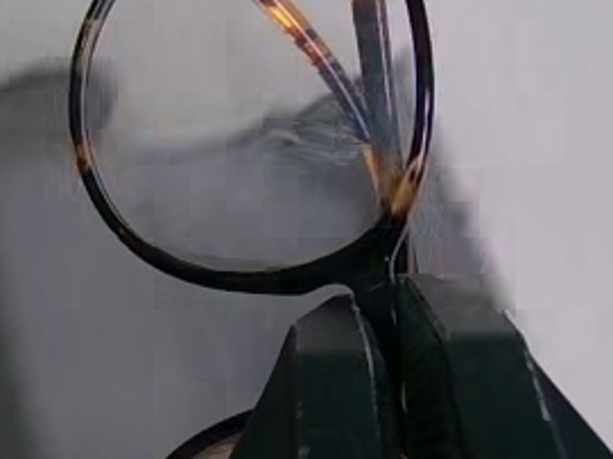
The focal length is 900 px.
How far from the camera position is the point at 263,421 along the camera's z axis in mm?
70

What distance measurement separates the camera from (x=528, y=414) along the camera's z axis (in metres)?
0.07

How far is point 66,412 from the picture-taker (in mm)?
151

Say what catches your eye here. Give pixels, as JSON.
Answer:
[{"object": "wire-frame glasses", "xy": [254, 68]}]

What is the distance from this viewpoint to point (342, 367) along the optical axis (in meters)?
0.07

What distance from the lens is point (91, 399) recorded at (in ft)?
0.51

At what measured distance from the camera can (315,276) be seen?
0.10 m

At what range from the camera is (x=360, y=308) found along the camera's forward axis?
0.313 ft

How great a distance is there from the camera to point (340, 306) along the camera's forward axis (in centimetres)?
8.9
